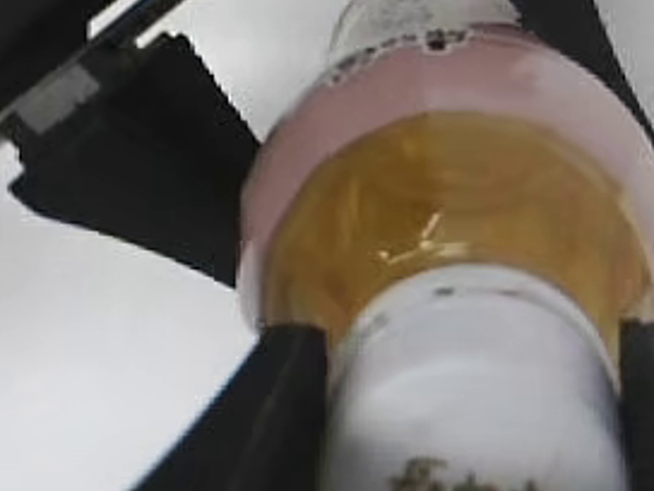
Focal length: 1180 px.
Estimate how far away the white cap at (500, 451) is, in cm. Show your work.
Physical size ≈ 2.6 cm
Edge pixels: (325, 451), (619, 451)
Apparent size = 619 - 325 = 294 px
Depth = focal length · physical size / apparent size = 1180 · 2.6 / 294 = 10.4 cm
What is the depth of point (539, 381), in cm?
10.4
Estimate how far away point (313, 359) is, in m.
0.108
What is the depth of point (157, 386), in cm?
32.0
